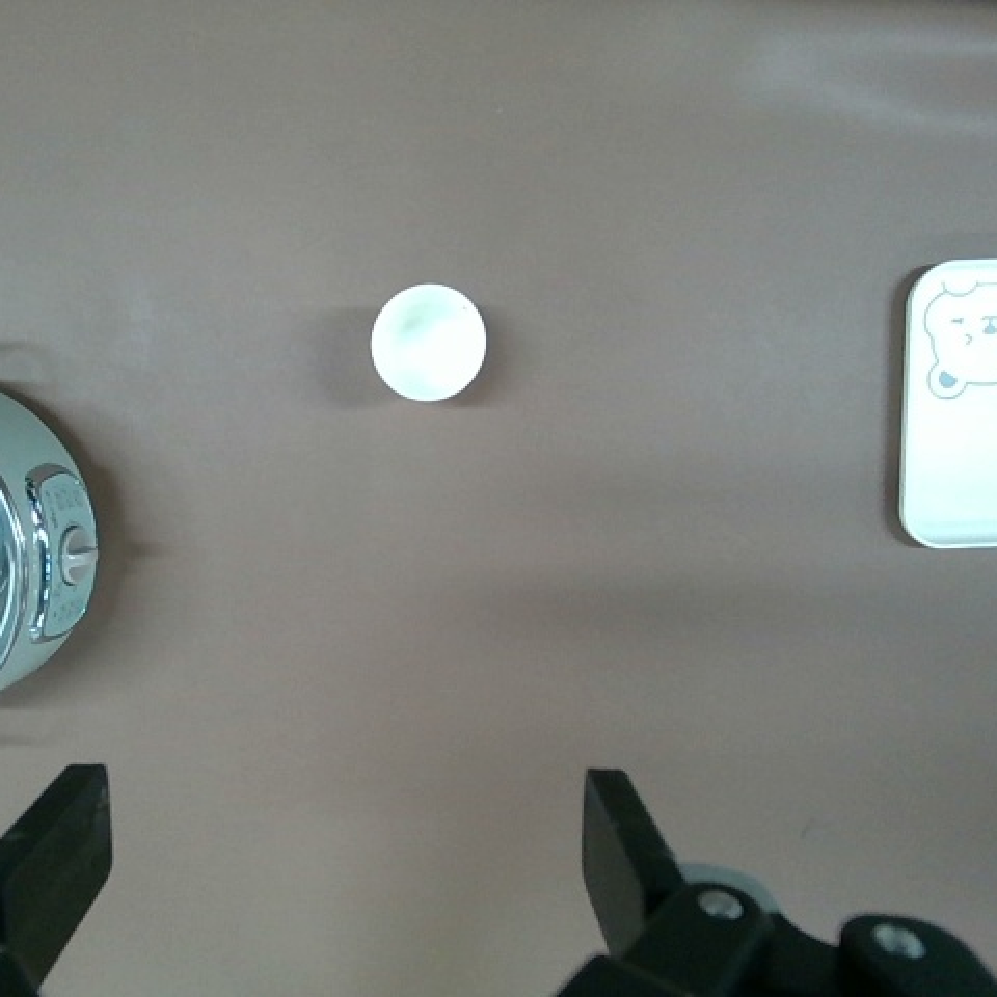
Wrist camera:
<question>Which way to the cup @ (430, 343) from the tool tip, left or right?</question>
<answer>right</answer>
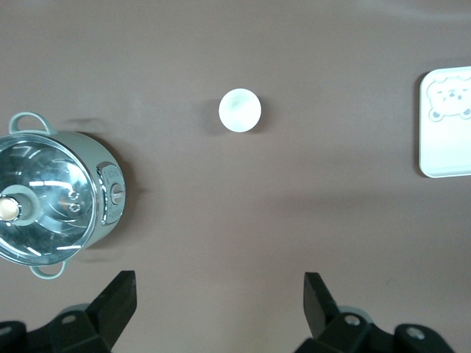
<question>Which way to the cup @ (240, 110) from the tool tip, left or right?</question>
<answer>right</answer>
